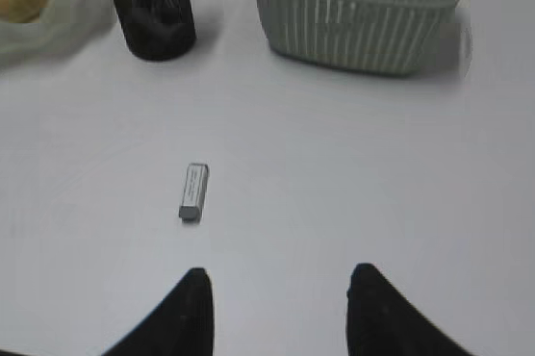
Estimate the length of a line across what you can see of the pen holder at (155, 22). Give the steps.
Physical span: about 7.2 cm
Opposite edges: (121, 26), (194, 26)
Span in pixels = 194 - 121 = 73 px
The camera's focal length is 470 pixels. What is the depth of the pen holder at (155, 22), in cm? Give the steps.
Depth = focal length * physical span / span in pixels = 470 * 7.2 / 73 = 46.4 cm
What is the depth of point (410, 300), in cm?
35.4
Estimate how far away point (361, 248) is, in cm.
37.8
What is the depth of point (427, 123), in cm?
45.4
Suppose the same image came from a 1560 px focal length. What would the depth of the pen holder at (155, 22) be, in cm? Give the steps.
Depth = focal length * physical span / span in pixels = 1560 * 7.2 / 73 = 153.9 cm
